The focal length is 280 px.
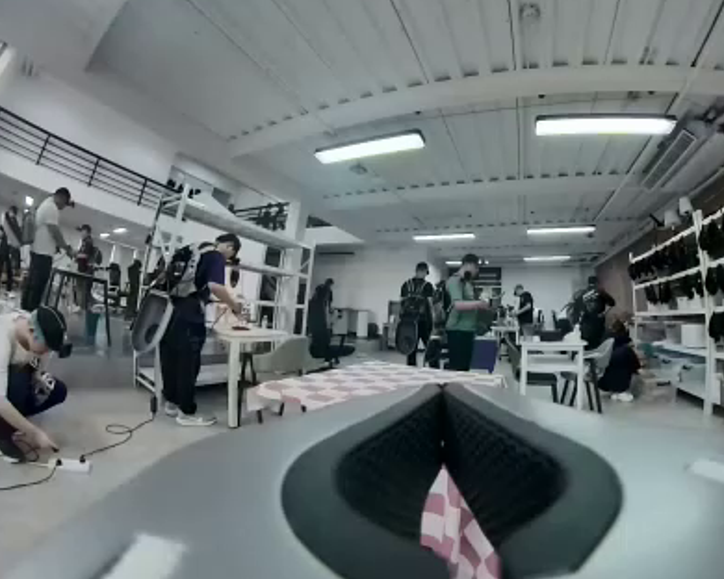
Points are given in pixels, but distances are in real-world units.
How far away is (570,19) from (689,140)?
72.15 inches

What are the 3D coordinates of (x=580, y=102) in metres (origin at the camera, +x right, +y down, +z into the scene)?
(1.892, -1.691, 1.650)

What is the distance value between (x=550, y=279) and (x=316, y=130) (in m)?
4.864

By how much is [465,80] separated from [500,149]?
121.8 cm

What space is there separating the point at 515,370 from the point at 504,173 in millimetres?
2605

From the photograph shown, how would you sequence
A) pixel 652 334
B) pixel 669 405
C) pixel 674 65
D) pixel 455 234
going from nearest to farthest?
pixel 674 65, pixel 669 405, pixel 652 334, pixel 455 234

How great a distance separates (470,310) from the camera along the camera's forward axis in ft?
8.895

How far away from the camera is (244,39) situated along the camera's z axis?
5.718 feet

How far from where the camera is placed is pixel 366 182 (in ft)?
13.720

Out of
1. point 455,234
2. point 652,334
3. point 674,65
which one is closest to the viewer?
point 674,65

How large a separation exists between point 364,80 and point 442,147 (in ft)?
4.203

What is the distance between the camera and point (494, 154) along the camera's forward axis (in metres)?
2.859

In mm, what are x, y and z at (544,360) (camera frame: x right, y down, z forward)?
(1753, 775, 2357)

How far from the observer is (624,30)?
2.743 ft

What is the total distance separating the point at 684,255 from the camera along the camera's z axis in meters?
1.754

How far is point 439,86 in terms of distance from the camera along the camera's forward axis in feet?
6.261

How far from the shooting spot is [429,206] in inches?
181.21

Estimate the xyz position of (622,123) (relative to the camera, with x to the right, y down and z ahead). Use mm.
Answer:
(1978, -1290, 1307)

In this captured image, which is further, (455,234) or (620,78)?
(455,234)

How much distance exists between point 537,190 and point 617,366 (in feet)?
8.661

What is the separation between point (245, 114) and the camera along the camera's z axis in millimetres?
2772

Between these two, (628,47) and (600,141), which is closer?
(628,47)

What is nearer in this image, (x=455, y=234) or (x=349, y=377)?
(x=349, y=377)
